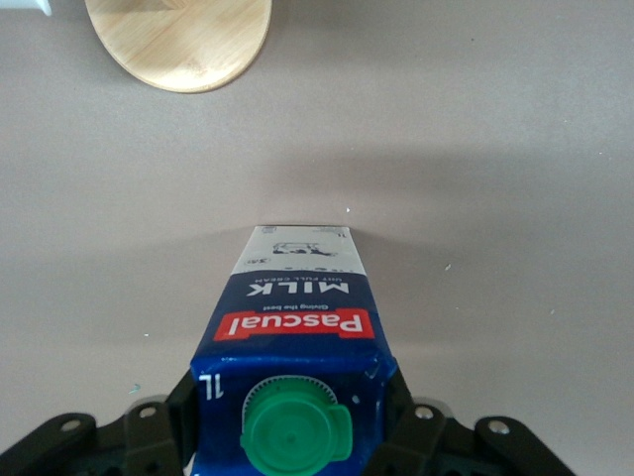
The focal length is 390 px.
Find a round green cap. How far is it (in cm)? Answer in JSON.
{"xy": [298, 430], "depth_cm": 11.4}
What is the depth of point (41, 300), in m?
0.327
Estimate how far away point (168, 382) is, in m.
0.349
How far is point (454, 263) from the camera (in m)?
0.319
